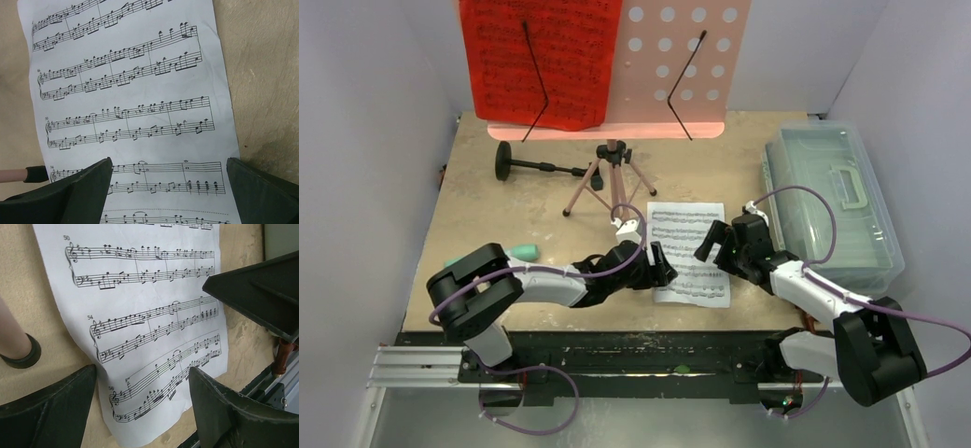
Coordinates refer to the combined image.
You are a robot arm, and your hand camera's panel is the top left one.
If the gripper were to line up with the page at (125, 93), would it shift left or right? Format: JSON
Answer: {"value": "left"}
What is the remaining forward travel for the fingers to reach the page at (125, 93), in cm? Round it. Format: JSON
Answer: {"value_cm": 6}
